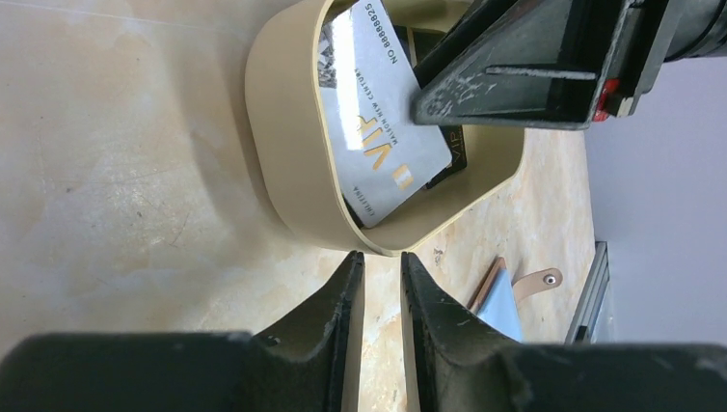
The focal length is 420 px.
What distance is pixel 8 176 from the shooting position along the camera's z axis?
0.346ft

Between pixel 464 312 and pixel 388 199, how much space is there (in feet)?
0.328

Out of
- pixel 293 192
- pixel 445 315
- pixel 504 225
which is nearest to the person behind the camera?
pixel 445 315

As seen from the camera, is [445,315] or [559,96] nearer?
[445,315]

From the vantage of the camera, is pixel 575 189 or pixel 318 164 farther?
pixel 575 189

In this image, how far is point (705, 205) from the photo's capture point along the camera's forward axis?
604 mm

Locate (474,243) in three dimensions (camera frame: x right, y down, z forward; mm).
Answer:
(84, 28, 308)

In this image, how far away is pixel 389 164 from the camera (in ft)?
0.594

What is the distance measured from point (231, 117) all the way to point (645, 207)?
718 mm

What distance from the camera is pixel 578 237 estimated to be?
56.8 centimetres

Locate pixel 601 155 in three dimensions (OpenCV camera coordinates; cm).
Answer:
(38.9, -8.2, 66.1)

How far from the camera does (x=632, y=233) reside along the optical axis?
688 mm

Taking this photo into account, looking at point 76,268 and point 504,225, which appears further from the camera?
point 504,225

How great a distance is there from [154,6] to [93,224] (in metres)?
0.069

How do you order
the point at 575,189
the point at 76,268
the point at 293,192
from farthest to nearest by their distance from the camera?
the point at 575,189, the point at 293,192, the point at 76,268

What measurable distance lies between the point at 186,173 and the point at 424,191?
124 millimetres

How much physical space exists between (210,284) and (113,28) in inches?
3.32

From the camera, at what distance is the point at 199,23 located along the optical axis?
14.3 centimetres

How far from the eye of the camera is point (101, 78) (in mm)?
121

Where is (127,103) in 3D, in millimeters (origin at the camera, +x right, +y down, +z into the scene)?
(-70, -30, 126)

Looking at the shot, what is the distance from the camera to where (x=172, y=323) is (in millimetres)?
137

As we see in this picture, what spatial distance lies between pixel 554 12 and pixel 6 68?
179 mm

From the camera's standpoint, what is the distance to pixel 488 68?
0.168 m
